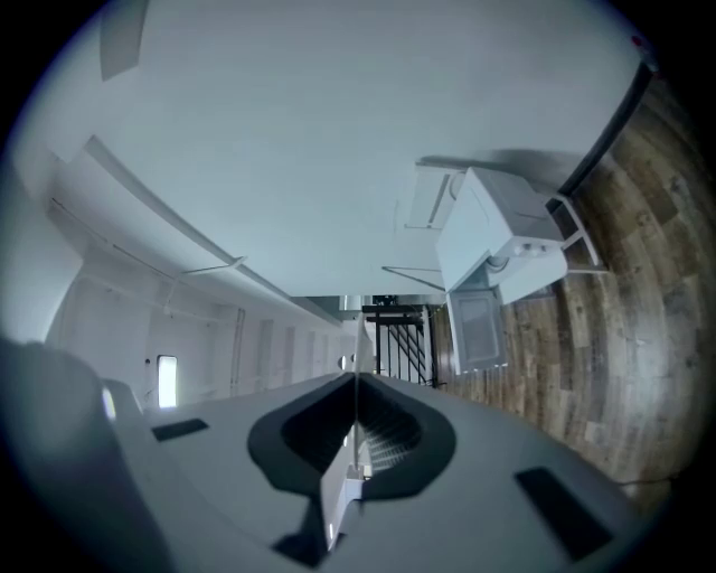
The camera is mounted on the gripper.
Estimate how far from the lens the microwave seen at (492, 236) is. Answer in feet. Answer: 1.2
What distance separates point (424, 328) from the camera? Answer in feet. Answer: 9.0
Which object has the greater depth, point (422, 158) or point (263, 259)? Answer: point (263, 259)
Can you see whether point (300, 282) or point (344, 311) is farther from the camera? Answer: point (344, 311)
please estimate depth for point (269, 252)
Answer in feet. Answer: 3.6
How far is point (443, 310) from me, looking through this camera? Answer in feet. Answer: 7.4
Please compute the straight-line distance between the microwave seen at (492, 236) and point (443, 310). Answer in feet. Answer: 7.0
